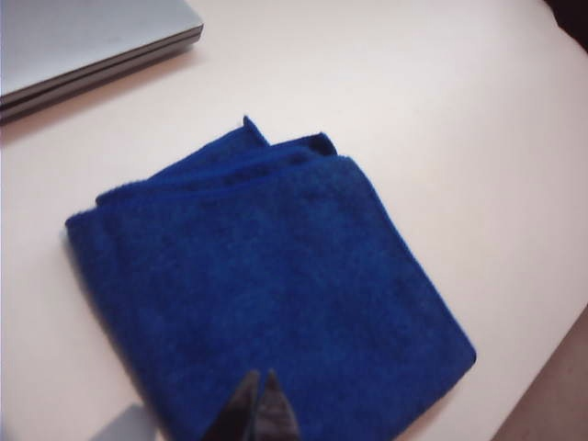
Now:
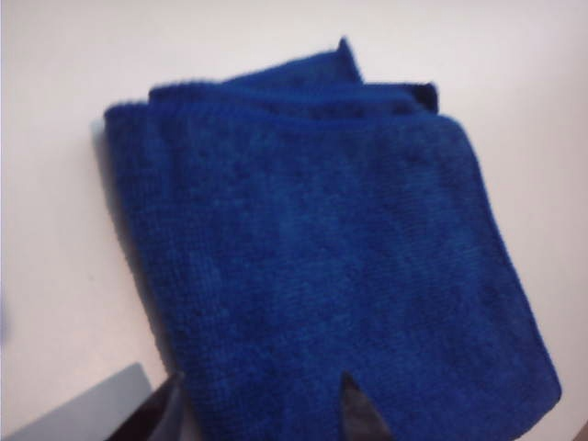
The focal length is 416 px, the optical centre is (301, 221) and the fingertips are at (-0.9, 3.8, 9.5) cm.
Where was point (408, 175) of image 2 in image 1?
[310, 209]
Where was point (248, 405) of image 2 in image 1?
[201, 409]
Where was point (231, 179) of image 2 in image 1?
[162, 248]
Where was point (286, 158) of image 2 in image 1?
[207, 221]
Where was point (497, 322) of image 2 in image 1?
[408, 307]
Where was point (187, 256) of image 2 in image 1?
[137, 312]
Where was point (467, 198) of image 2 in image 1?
[366, 215]
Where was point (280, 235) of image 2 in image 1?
[210, 280]
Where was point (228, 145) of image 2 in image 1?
[155, 224]
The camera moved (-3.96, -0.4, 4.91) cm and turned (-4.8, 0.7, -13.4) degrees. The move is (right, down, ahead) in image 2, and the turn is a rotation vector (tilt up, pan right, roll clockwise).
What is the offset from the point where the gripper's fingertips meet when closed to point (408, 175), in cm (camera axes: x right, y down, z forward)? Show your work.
In image 1: (310, 209)
Lens distortion: small
Corrected for the turn = (310, 209) rotated by (4.8, -0.7, 13.4) degrees = (312, 176)
Shift in x = 312 - 408 = -96 px
Pixels from centre = 312 - 301 = 11 px
Depth = (focal length × move right - pixels from centre × move ahead) / shift = (416 × (-3.96) - 11 × 4.91) / (-96) = (-1647.36 - 54.01) / (-96) = -1701.37 / (-96) = 17.7 cm
Right of the camera = (x - centre x) × depth / focal length = (408 - 301) × 17.7 / 416 = 4.6 cm
Down from the camera = (y - centre y) × depth / focal length = (175 - 221) × 17.7 / 416 = -2.0 cm
From the fingertips = (right, down, depth) - fingertips = (4.6, -2.0, 17.7) - (-0.9, 3.8, 9.5) = (5.5, -5.8, 8.2) cm
Between the fingers? no
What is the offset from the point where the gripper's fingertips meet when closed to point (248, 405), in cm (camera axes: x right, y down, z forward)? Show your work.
In image 1: (201, 409)
Lens distortion: small
Corrected for the turn = (201, 409) rotated by (4.8, -0.7, 13.4) degrees = (163, 342)
Shift in x = 163 - 248 = -85 px
Pixels from centre = 163 - 301 = -138 px
Depth = (focal length × move right - pixels from centre × move ahead) / shift = (416 × (-3.96) - (-138) × 4.91) / (-85) = (-1647.36 - (-677.58)) / (-85) = -969.78 / (-85) = 11.4 cm
Right of the camera = (x - centre x) × depth / focal length = (248 - 301) × 11.4 / 416 = -1.5 cm
Down from the camera = (y - centre y) × depth / focal length = (405 - 221) × 11.4 / 416 = 5.0 cm
From the fingertips = (right, down, depth) - fingertips = (-1.5, 5.0, 11.4) - (-0.9, 3.8, 9.5) = (-0.6, 1.2, 1.9) cm
Between the fingers? no
